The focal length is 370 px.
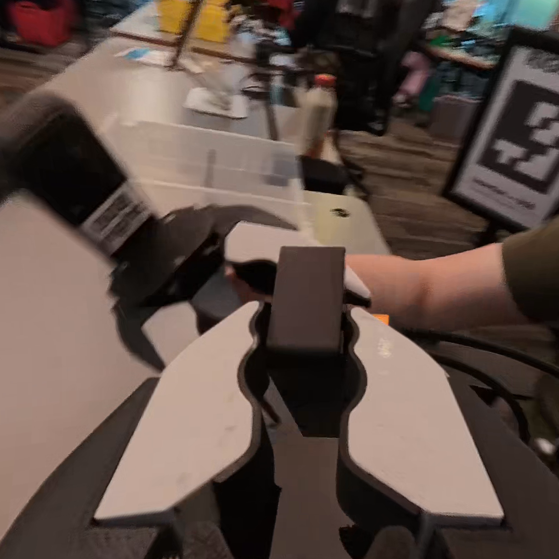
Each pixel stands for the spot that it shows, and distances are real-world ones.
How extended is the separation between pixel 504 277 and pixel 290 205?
0.871 ft

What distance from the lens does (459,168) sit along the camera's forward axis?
81.5 centimetres

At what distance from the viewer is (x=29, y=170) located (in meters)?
0.178

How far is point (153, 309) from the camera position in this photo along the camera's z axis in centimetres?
20.3

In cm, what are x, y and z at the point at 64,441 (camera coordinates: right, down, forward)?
(-17.5, 13.6, 30.1)

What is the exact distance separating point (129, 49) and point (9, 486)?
1659 mm

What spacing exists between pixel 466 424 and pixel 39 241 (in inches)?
22.18

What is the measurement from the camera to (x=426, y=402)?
0.079 m

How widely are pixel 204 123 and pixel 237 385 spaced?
110.1 centimetres

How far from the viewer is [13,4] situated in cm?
380.0

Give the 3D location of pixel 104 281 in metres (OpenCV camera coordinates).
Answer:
(-0.207, 0.010, 0.468)

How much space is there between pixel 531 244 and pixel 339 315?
35.5cm

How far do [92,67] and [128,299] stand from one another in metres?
1.333

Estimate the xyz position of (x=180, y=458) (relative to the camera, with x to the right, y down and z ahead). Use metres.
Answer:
(-0.019, 0.036, 0.070)

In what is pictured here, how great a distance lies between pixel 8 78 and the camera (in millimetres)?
3147

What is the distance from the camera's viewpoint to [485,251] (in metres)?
0.406

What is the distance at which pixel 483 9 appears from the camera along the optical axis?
4.969 metres

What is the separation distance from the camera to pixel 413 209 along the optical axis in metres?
2.565
